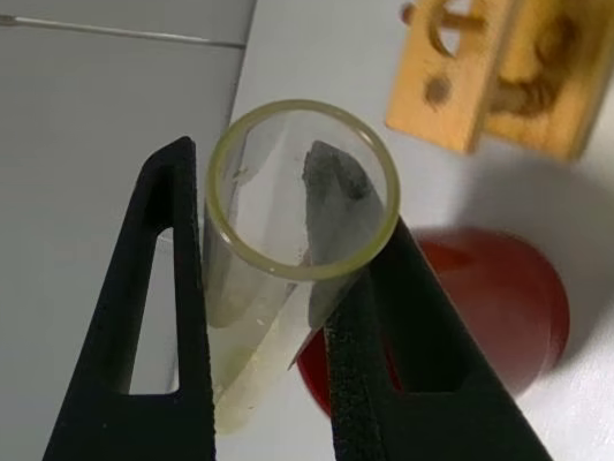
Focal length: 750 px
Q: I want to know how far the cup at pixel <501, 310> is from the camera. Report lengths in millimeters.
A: 302 mm.
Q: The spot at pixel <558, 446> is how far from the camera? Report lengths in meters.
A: 0.343 m.
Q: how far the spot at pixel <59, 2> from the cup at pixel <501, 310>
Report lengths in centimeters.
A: 26.0 cm.
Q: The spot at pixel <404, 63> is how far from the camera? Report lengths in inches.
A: 10.7 in.
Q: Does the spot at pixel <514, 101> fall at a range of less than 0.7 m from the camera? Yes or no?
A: Yes.
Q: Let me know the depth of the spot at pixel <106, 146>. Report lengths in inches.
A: 16.7 in.
